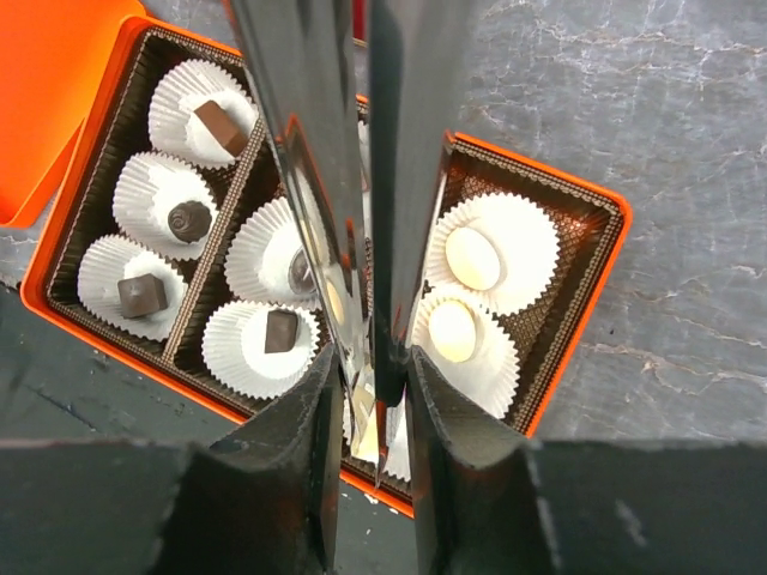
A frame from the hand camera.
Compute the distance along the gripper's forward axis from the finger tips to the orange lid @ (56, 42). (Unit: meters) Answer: 0.302 meters
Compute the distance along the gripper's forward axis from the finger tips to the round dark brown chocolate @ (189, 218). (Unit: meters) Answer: 0.163 meters
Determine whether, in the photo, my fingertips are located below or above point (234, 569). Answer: above
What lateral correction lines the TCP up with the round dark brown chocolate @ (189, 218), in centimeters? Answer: 12.8 centimeters left
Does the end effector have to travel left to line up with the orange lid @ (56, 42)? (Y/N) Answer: Y
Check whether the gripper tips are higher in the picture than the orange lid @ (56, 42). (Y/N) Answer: N
